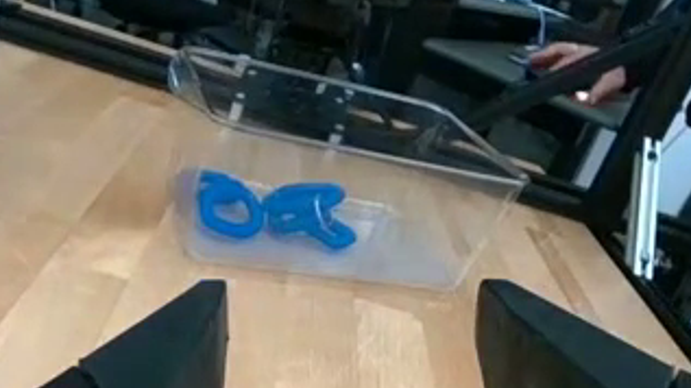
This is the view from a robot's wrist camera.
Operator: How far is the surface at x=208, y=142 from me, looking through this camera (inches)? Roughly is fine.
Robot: 16 inches
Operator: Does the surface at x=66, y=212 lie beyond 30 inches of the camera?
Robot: nope
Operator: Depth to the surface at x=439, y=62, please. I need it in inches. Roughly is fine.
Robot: 50 inches
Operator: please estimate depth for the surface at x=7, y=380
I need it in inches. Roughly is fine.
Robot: 12 inches
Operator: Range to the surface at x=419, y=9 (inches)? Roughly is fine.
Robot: 22 inches
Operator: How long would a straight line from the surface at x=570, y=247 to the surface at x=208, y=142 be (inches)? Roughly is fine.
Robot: 18 inches
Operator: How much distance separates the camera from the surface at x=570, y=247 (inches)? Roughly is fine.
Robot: 29 inches
